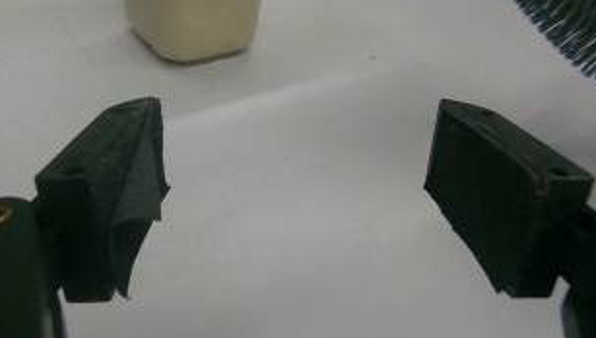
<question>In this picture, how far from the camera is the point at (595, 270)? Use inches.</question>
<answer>2.8</answer>
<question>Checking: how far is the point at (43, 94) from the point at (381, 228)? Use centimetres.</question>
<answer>21.3</answer>
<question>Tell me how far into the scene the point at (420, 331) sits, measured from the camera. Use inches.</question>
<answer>7.3</answer>
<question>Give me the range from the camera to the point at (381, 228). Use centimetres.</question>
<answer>22.4</answer>
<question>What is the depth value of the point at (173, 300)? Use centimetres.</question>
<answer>17.2</answer>
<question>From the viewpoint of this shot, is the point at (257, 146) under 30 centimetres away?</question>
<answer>Yes.</answer>
